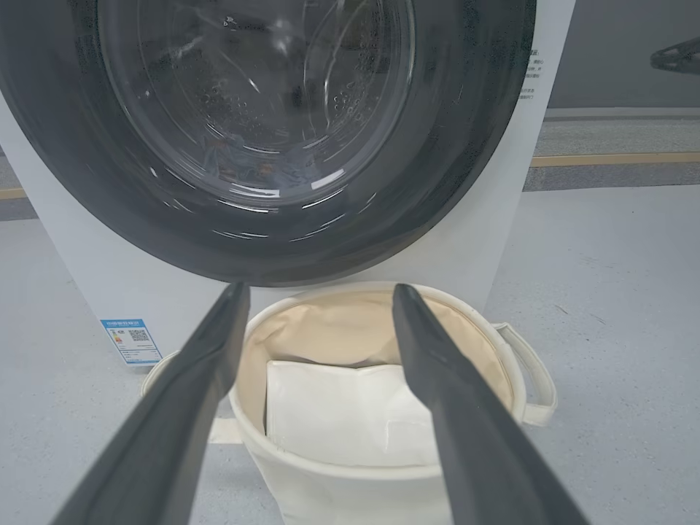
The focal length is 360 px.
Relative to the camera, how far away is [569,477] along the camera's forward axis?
1.684ft

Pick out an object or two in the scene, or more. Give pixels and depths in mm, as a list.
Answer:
- clothes (237, 157): 448 mm

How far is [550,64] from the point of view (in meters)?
0.364

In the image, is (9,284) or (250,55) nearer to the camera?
(250,55)

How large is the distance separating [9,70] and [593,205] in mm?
1319

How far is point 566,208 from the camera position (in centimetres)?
109.0

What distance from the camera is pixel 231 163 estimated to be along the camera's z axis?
0.448 m

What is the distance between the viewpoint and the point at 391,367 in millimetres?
566

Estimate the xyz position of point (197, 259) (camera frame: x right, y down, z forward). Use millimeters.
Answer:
(-181, -3, 422)

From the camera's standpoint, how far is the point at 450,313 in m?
0.479

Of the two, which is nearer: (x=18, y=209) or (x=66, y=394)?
(x=66, y=394)

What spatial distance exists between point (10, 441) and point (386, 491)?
2.140 feet

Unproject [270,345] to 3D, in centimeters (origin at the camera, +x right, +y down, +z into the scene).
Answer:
(-10.9, 11.6, 49.9)

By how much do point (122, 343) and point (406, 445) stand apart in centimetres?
48.4

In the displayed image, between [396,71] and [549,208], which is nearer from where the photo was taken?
[396,71]

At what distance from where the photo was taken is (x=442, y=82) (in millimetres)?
340

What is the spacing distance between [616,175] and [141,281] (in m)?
1.401

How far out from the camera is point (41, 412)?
1.975 feet
